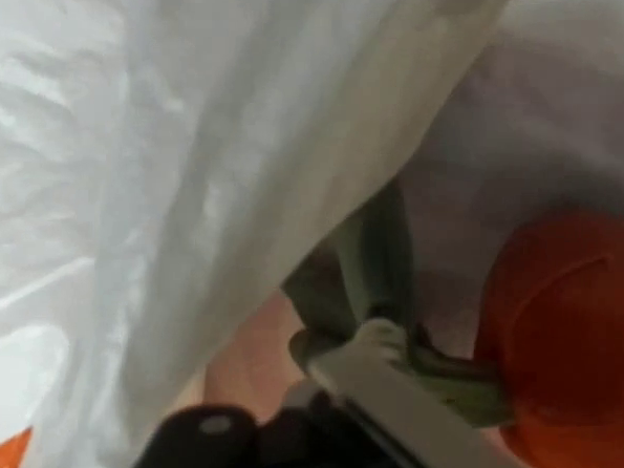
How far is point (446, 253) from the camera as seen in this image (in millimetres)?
278

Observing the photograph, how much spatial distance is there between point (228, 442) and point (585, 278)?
0.355ft

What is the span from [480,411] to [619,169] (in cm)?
9.6

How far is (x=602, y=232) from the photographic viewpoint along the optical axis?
0.189 m

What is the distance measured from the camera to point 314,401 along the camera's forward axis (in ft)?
0.384

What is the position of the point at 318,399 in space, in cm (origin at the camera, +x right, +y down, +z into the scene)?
(0.1, 2.5, 12.0)

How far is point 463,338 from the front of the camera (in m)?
0.291

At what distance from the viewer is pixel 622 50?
21.2cm

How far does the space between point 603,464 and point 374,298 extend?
67 millimetres

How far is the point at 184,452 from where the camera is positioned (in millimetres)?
103

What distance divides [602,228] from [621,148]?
1.86 inches

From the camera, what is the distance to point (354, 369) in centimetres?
12.3

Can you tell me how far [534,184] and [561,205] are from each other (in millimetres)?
11

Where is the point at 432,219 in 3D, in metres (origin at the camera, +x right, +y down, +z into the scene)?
(0.043, -0.005, 0.274)

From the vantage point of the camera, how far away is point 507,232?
260 mm

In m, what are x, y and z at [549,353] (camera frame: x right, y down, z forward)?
(0.058, 0.029, 0.181)

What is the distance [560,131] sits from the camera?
9.16 inches
